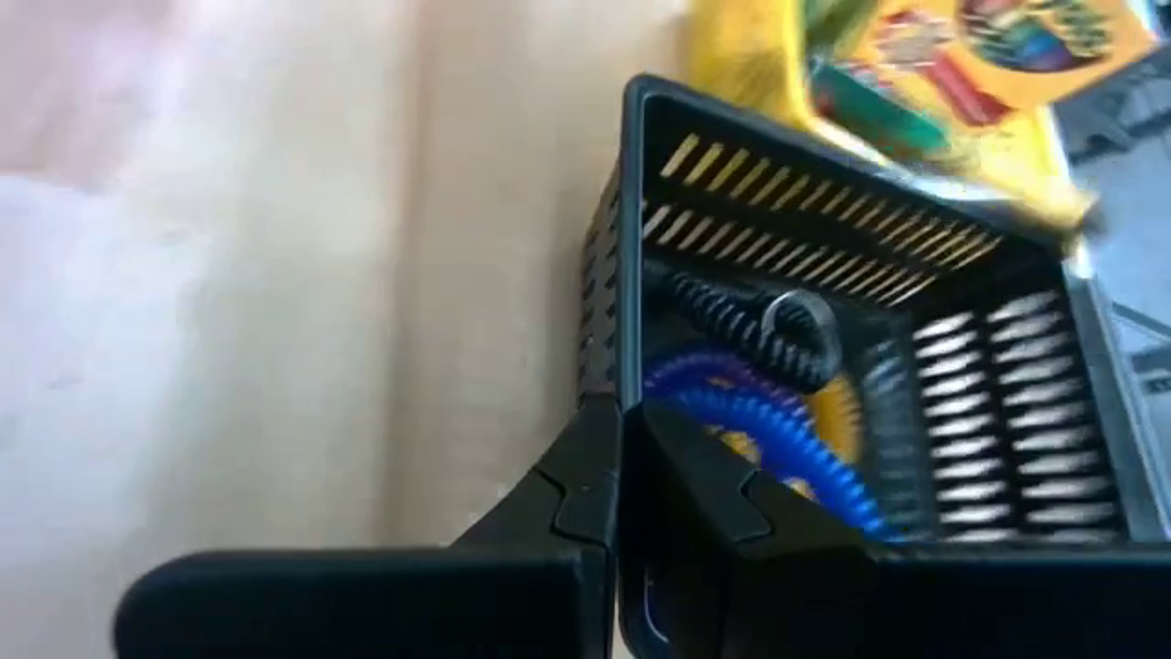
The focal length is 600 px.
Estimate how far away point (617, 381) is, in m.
0.106
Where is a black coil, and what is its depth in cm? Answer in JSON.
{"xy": [794, 354], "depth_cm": 17.2}
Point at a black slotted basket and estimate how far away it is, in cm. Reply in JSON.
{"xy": [1001, 460], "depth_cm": 18.7}
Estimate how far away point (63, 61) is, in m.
0.116
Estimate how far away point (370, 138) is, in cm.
14.5
